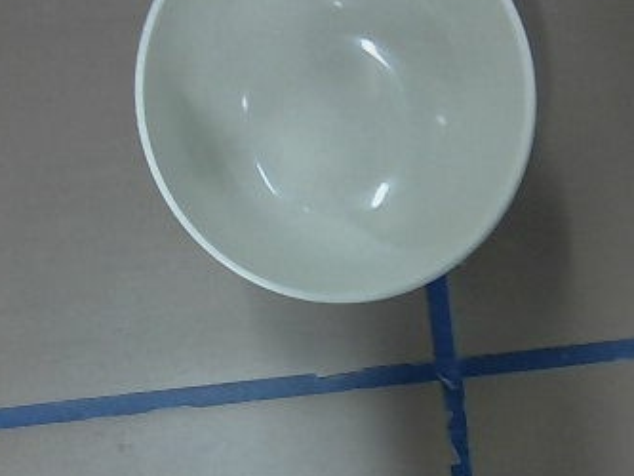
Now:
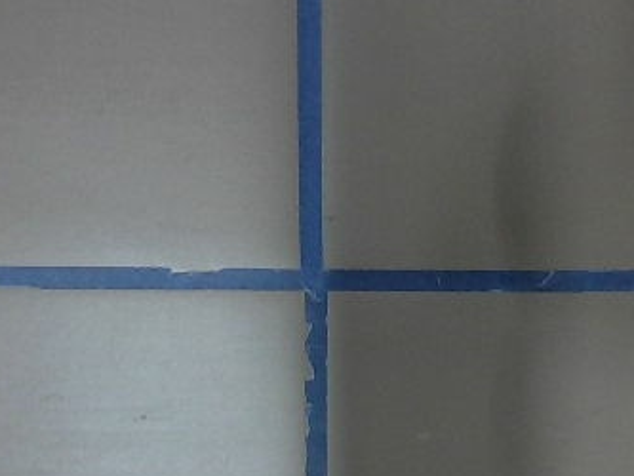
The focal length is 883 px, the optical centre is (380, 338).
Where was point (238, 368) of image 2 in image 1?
[387, 460]
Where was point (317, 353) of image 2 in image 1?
[459, 438]
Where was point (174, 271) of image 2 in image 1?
[319, 376]
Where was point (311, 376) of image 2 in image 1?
[456, 460]
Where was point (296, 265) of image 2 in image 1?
[430, 358]
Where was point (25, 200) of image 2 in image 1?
[180, 328]
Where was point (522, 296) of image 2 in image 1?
out of view
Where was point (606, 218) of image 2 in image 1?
out of view
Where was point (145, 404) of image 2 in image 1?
out of view
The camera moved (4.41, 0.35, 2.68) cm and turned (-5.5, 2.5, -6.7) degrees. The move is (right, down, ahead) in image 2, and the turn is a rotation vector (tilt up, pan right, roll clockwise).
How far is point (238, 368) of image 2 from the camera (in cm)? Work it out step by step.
Same point in image 1: (387, 460)
Lens distortion: small
Corrected for the turn = (387, 460) rotated by (5.5, -2.5, 6.7) degrees = (339, 372)
Parallax in x = 339 − 238 = 101 px
Pixels from centre = 339 − 380 = -41 px
Depth = (focal length × move right − pixels from centre × move ahead) ÷ parallax = (883 × 4.41 − (-41) × 2.68) ÷ 101 = (3894.03 − (-109.88)) ÷ 101 = 4003.91 ÷ 101 = 39.6 cm
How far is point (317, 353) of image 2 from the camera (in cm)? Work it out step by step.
Same point in image 1: (459, 438)
Lens distortion: small
Corrected for the turn = (459, 438) rotated by (5.5, -2.5, 6.7) degrees = (413, 359)
Parallax in x = 413 − 317 = 96 px
Pixels from centre = 413 − 380 = 33 px
Depth = (focal length × move right − pixels from centre × move ahead) ÷ parallax = (883 × 4.41 − 33 × 2.68) ÷ 96 = (3894.03 − 88.44) ÷ 96 = 3805.59 ÷ 96 = 39.6 cm
